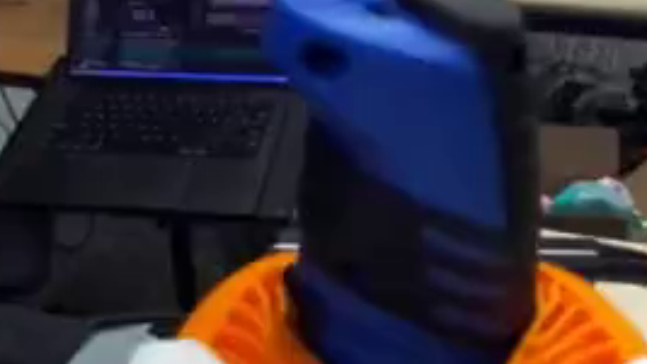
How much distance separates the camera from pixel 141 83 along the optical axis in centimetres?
120.1

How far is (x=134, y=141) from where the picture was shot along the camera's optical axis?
111.9 centimetres

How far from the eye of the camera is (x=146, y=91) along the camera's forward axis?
1.187 metres

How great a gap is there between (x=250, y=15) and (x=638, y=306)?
2.100 feet

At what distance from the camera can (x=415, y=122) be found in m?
0.156

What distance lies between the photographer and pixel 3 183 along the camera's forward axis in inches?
42.70

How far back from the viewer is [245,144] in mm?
1099

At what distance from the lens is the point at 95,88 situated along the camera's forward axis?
3.935 ft

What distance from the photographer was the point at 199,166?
108.1cm

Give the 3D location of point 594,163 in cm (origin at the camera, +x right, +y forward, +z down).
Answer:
(37.4, 119.4, -2.5)

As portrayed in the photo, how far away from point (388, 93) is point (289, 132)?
3.149 feet

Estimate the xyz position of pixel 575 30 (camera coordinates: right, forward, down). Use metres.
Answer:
(0.597, 2.060, -0.359)

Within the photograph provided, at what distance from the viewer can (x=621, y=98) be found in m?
2.544

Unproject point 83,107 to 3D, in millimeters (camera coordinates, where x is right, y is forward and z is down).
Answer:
(-305, 1173, -95)
